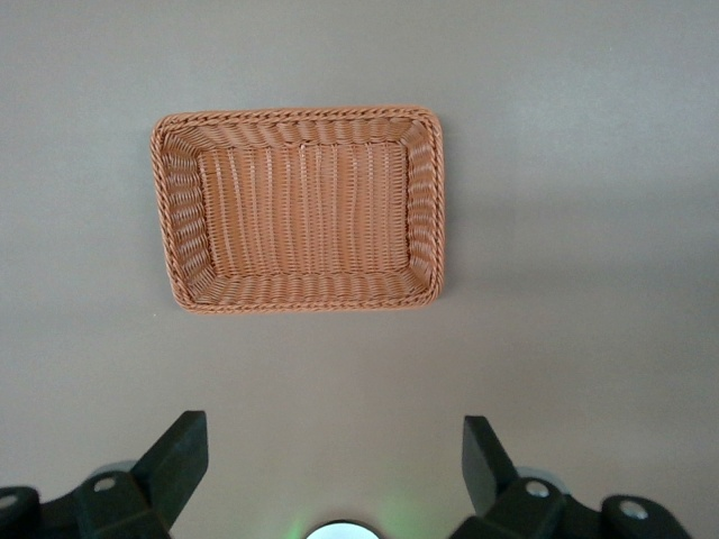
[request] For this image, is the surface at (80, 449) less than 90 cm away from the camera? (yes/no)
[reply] Yes.
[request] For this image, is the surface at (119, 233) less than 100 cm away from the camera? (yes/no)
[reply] Yes.
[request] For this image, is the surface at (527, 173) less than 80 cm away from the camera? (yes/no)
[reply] Yes.
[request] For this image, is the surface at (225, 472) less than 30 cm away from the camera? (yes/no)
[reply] No.
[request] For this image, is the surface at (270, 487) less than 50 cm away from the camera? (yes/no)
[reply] No.
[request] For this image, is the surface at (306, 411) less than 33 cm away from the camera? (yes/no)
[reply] No.
